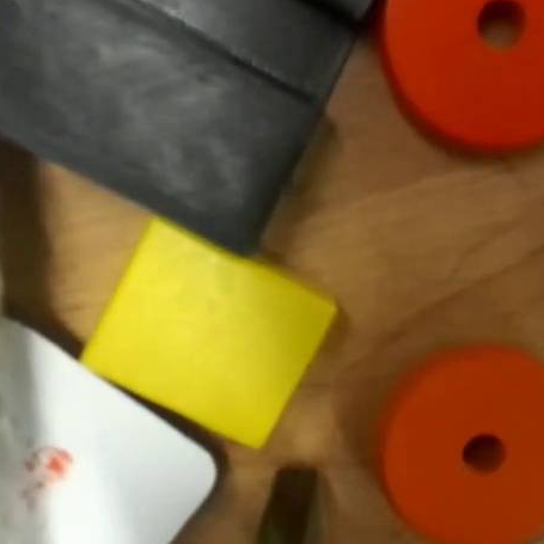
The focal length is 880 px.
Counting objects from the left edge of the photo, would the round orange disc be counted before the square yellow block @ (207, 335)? no
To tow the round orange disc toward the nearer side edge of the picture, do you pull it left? no
